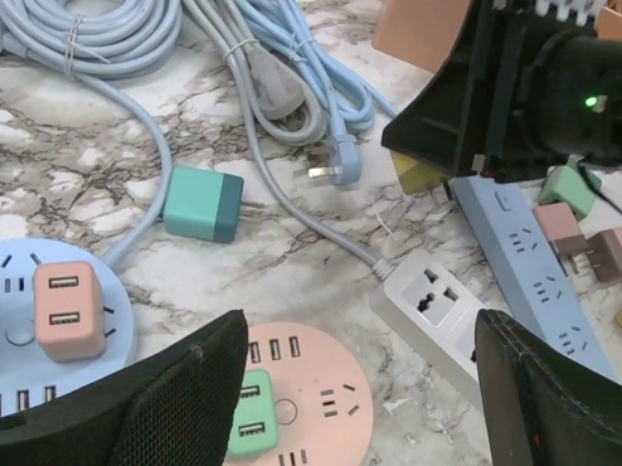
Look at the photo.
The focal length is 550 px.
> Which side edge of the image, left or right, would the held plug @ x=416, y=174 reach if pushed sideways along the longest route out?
left
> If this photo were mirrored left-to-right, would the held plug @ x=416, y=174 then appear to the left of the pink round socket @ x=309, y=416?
yes
